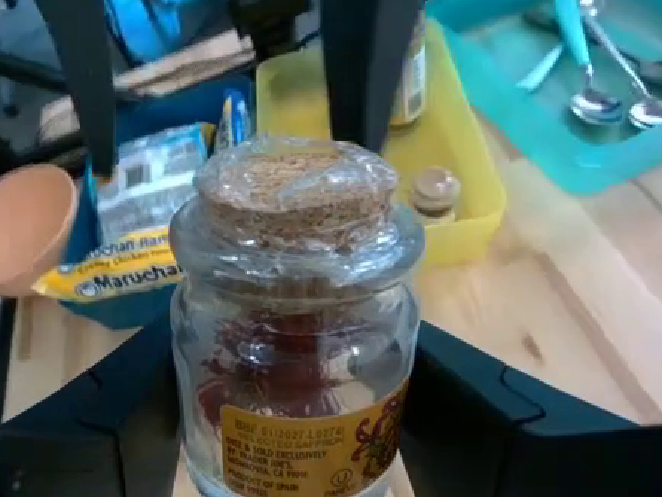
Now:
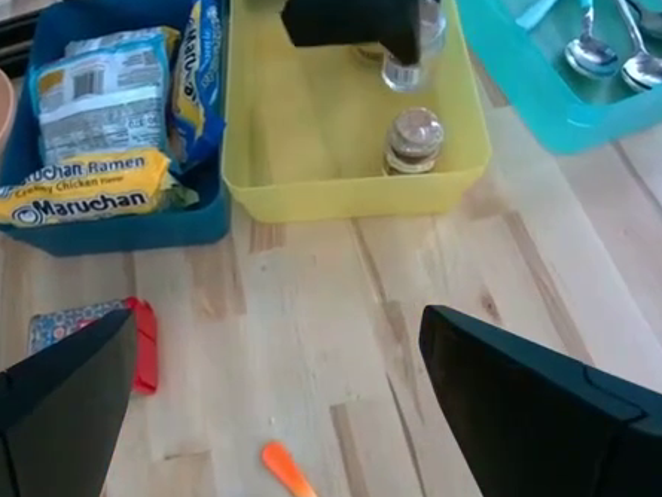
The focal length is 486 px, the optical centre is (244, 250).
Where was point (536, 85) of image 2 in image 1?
[544, 136]
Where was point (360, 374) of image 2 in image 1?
hidden
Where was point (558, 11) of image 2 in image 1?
[559, 70]
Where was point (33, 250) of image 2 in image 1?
[92, 325]
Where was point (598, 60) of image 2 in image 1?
[603, 108]
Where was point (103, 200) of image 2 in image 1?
[154, 270]
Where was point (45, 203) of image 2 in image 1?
[104, 277]
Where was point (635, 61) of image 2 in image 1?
[641, 106]
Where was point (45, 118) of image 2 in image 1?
[102, 206]
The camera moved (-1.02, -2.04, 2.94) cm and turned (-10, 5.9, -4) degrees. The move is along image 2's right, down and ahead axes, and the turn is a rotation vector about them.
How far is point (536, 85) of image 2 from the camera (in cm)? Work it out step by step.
Same point in image 1: (544, 136)
Lens distortion: small
Without the rotation = (544, 136) rotated by (10, -5.9, 4) degrees = (502, 71)
Disparity in x = 502 - 536 = -34 px
Pixels from centre = 502 - 244 = 258 px
Depth = (focal length × move right - pixels from centre × move ahead) / disparity = (486 × (-1.02) - 258 × 2.94) / (-34) = (-495.72 - 758.52) / (-34) = -1254.24 / (-34) = 36.9 cm
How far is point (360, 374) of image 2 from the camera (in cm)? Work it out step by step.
Same point in image 1: hidden, so can't triangulate
Depth by eye ≈ 34.0 cm
